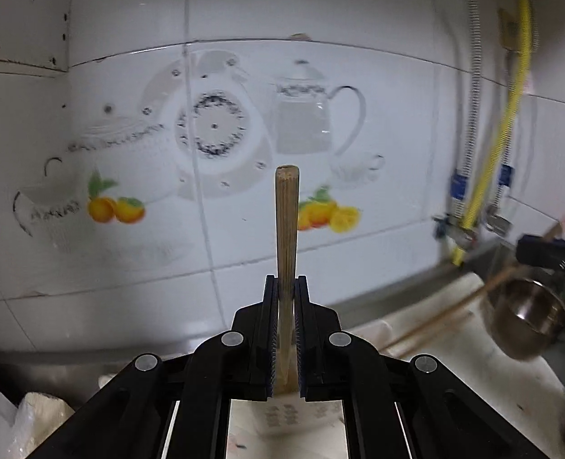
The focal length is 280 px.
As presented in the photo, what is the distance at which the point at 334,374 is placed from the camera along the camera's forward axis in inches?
2.72

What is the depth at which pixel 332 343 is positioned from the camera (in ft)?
0.251

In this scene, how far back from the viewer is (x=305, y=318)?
0.091 metres

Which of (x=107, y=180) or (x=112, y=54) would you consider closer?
(x=112, y=54)

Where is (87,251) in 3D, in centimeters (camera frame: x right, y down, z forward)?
(-22.0, 2.7, 26.0)

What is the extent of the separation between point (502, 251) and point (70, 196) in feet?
2.679

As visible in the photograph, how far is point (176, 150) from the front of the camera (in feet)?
0.829

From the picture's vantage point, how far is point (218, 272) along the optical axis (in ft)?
1.080

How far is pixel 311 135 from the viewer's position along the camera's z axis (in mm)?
292

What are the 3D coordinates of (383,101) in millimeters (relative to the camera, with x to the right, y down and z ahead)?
(125, -156, 302)

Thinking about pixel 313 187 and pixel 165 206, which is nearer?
pixel 165 206

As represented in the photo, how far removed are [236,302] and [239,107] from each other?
24.1cm

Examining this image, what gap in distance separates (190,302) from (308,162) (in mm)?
226

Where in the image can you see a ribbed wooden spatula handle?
[286,216]

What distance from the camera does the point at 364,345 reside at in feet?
0.247

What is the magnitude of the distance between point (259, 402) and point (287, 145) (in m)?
0.276

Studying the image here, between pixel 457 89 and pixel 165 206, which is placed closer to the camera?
pixel 165 206

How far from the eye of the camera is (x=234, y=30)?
0.711ft
